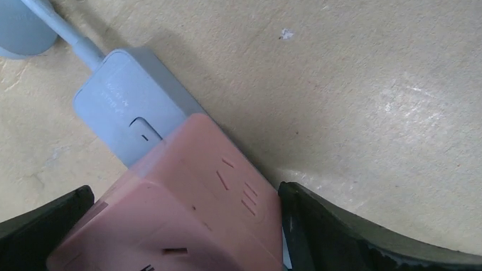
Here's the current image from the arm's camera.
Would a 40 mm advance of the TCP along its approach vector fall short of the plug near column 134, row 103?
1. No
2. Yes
1
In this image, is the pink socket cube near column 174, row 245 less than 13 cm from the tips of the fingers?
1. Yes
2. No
1
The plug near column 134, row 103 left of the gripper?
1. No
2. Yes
2
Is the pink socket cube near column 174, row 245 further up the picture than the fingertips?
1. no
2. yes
1
